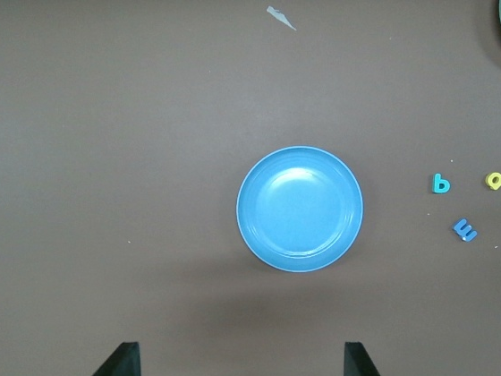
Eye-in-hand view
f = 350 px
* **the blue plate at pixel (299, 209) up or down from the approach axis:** Up.
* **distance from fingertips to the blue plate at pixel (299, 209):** 16.0 in.
